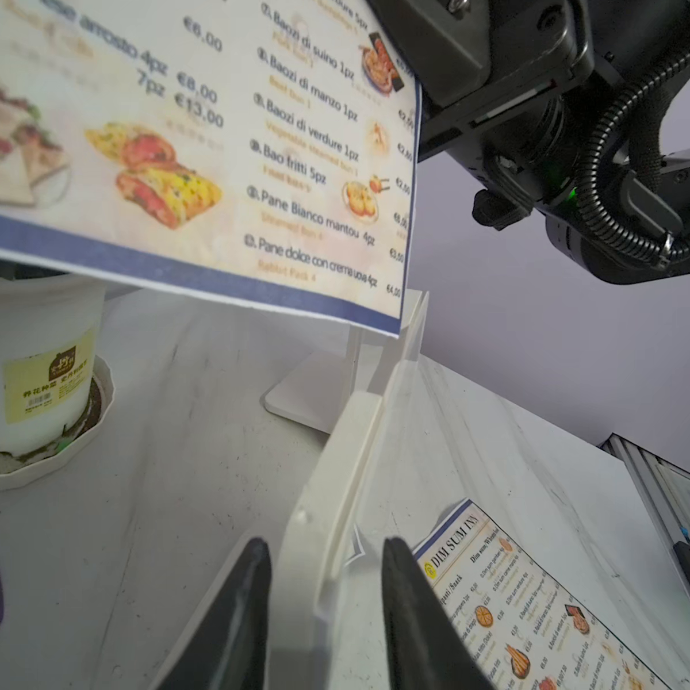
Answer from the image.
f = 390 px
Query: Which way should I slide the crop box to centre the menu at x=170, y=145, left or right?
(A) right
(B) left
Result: B
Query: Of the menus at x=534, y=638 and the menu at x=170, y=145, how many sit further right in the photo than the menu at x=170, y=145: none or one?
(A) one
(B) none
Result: A
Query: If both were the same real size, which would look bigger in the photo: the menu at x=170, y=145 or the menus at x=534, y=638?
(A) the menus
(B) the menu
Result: B
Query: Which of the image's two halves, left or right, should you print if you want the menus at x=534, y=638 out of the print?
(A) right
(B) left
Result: B
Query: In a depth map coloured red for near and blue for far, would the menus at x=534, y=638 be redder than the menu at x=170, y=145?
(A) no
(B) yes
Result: A
